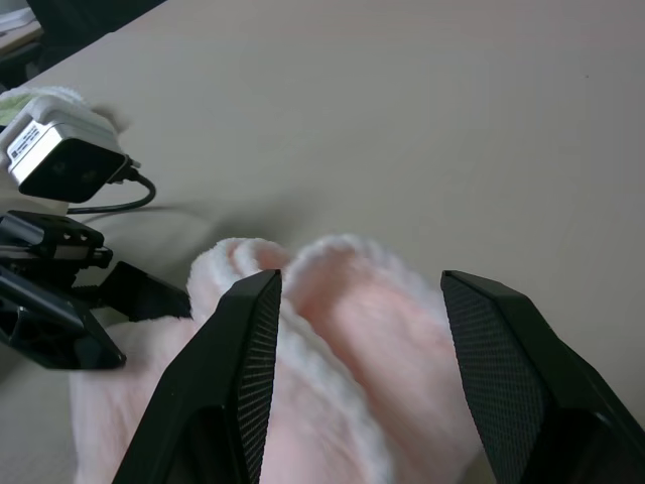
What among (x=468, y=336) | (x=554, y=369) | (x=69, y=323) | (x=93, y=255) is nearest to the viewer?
(x=554, y=369)

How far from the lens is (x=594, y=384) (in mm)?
60

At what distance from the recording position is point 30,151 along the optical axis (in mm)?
176

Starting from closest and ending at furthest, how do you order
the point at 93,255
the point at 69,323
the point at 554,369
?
1. the point at 554,369
2. the point at 69,323
3. the point at 93,255

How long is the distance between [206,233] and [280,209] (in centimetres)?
5.2

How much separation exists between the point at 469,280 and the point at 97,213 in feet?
0.988

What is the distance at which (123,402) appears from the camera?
0.562 ft

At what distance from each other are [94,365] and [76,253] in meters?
0.072

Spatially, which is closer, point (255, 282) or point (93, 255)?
point (255, 282)

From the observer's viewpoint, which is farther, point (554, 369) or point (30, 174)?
point (30, 174)

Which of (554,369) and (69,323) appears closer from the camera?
(554,369)

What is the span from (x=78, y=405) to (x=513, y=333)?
190mm

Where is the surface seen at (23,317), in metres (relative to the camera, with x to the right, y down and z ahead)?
(-0.115, 0.029, 0.154)

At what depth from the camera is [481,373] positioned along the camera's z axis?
0.079 m

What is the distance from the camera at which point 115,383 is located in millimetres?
177

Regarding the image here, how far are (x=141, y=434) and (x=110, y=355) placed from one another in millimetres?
121

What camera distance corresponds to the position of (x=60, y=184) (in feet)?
0.612

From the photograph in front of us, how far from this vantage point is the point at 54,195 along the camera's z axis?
0.617 feet

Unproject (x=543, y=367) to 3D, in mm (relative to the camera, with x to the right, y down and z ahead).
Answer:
(36, 20, 62)

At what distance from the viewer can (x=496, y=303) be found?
7.6 centimetres

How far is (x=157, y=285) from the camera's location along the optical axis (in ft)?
0.734

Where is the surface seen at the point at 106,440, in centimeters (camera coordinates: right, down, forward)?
(-8.9, 8.4, 16.6)

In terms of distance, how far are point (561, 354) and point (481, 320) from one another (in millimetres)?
17
